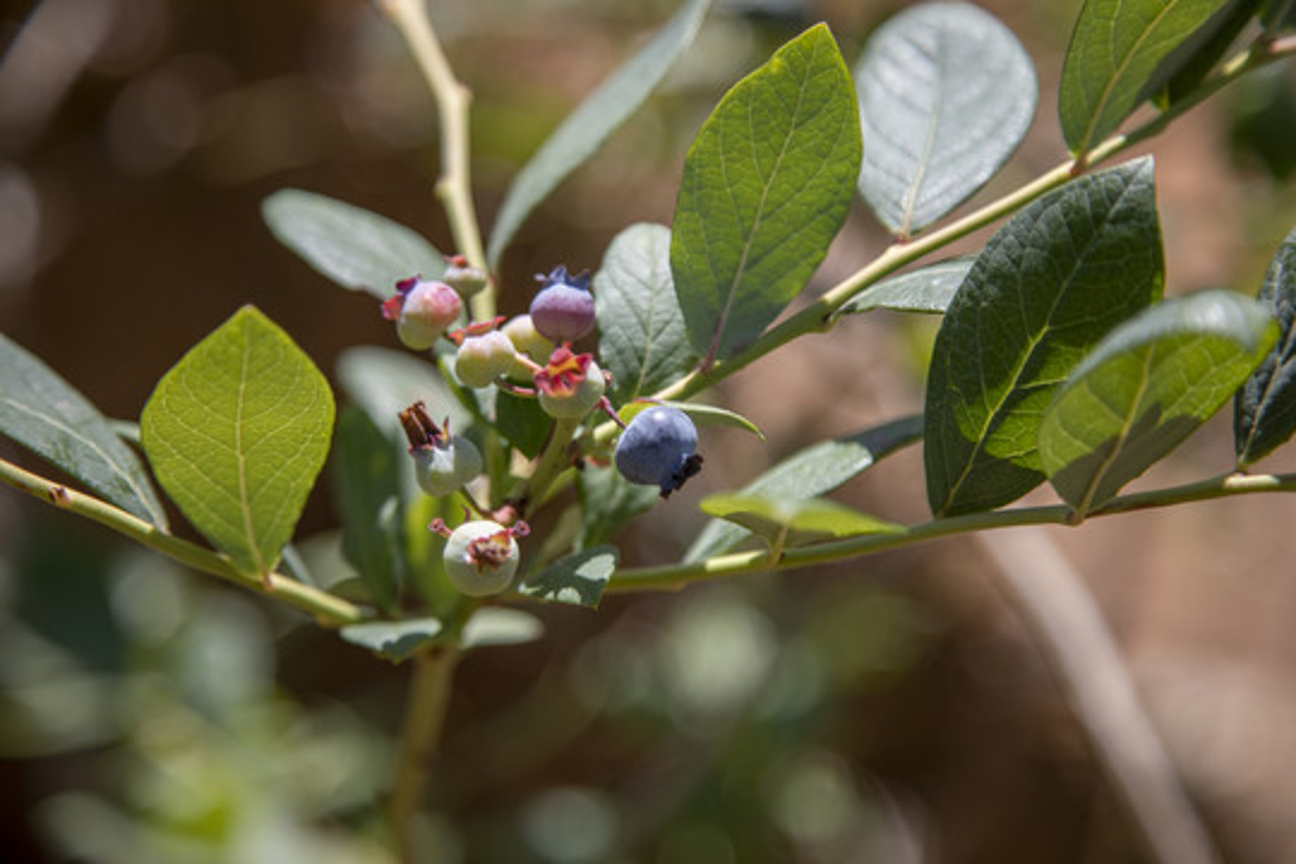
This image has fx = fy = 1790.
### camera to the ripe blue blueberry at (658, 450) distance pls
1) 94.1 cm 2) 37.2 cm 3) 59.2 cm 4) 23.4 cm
4)

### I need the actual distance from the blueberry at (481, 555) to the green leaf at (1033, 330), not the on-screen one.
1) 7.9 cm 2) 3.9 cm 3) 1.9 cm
1)

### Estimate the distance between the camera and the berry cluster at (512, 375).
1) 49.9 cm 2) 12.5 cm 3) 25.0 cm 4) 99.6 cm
3)

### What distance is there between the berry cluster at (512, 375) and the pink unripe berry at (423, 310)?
1.5 cm.

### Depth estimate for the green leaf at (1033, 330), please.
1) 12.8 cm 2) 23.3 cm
2)

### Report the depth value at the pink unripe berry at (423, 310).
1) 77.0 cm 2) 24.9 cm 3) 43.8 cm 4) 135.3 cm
2)

